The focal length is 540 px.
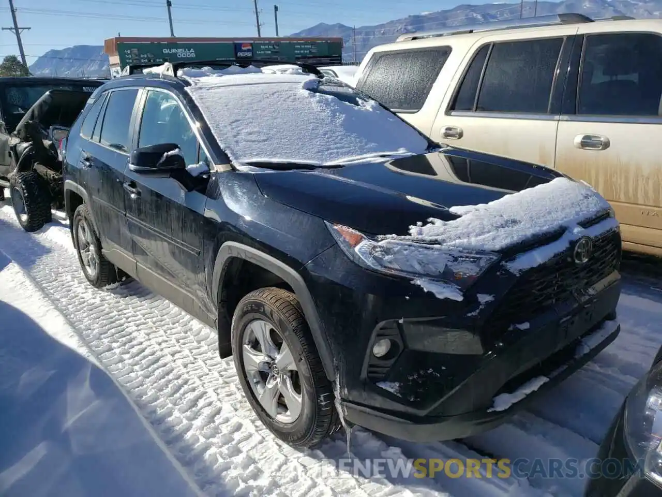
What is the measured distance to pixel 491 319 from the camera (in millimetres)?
1973

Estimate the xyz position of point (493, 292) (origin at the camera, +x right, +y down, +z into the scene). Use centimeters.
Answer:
(60, 16, 198)

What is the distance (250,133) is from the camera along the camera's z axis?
3.04 metres

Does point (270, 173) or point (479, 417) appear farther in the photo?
point (270, 173)

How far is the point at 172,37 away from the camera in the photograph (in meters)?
33.1

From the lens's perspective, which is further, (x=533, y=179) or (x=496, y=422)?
(x=533, y=179)

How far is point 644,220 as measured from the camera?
3.80 m

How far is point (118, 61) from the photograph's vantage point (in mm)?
30938

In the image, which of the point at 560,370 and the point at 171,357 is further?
the point at 171,357

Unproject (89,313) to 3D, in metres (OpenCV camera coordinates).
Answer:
(-1.89, 0.51, 4.22)

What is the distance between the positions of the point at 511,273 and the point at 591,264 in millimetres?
597

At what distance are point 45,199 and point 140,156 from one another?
4891 mm

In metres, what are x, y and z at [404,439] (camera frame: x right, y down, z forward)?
(0.29, 0.76, 2.14)

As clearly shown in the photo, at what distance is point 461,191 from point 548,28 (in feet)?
8.48

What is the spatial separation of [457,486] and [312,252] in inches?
44.9

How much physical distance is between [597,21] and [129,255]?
3972 mm

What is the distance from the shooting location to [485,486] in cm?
219

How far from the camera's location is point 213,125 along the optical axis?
2.99 meters

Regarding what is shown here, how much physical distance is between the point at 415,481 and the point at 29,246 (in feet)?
18.7

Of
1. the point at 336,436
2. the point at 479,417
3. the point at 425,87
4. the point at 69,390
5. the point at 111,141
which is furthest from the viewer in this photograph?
the point at 425,87

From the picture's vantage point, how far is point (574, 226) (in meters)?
2.30

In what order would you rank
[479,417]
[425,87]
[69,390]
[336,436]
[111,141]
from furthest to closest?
1. [425,87]
2. [111,141]
3. [69,390]
4. [336,436]
5. [479,417]

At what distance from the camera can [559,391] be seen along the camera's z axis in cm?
277
